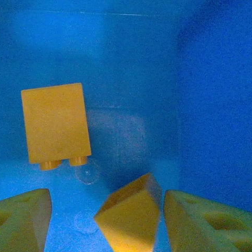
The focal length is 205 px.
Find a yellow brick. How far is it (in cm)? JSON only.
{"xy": [130, 217], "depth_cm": 9.3}
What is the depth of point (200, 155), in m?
0.121
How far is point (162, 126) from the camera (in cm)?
14.0
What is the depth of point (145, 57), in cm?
14.2
